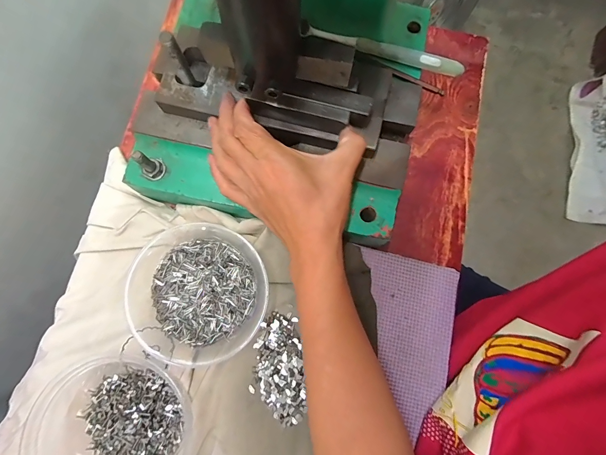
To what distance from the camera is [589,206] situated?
1128mm

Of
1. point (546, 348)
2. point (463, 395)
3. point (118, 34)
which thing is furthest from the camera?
point (118, 34)

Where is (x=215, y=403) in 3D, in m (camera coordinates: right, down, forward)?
(-0.084, 0.168, 0.306)

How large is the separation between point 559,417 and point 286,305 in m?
0.216

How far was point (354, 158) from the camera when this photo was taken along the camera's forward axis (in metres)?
0.246

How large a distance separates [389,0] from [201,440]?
463mm

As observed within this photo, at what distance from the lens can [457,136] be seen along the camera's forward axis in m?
0.376

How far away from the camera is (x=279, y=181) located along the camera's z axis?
23.2 cm

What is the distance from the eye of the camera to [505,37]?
4.209ft

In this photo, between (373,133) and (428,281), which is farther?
(428,281)

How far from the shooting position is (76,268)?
0.333 m

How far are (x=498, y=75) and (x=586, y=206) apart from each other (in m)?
0.577

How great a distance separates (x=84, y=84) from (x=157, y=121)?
0.917ft

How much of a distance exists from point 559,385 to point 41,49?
60.2cm

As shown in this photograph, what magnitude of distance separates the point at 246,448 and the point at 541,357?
0.865 ft

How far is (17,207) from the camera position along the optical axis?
0.426 m

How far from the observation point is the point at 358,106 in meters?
0.254

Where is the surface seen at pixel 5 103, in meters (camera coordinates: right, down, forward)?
(-0.342, -0.143, 0.368)

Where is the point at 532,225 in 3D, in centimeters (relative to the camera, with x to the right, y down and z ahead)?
(79.2, -0.8, 110.4)

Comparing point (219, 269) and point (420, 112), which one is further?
point (420, 112)

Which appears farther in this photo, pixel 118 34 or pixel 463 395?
pixel 118 34

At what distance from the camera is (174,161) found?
11.92 inches

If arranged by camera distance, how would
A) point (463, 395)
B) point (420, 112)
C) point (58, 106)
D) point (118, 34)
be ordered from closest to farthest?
point (463, 395) < point (420, 112) < point (58, 106) < point (118, 34)
